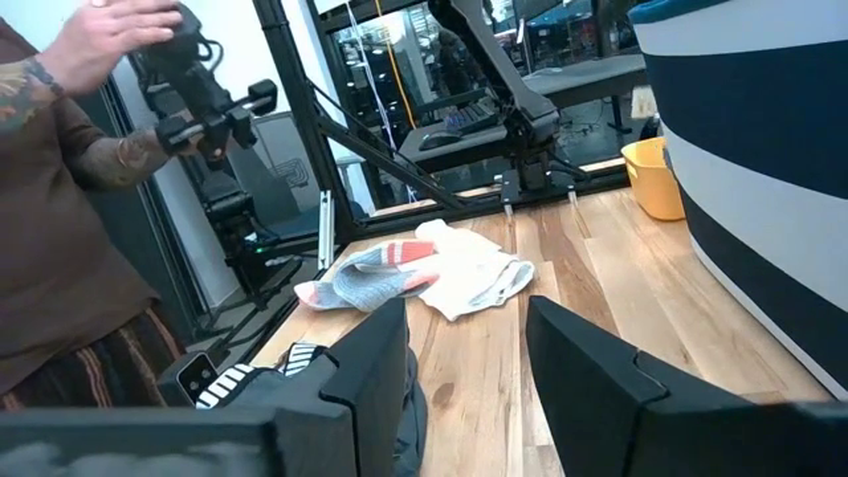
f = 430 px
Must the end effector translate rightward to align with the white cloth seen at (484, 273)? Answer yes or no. yes
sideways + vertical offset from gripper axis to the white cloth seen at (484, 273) 0.049 m right, 0.160 m down
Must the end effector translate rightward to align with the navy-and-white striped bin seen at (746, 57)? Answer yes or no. yes
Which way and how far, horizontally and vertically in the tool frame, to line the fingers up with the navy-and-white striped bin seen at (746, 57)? 0.134 m right, 0.065 m up
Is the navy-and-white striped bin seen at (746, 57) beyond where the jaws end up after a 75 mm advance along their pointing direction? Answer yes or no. yes
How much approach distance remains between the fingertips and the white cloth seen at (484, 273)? 0.365 m
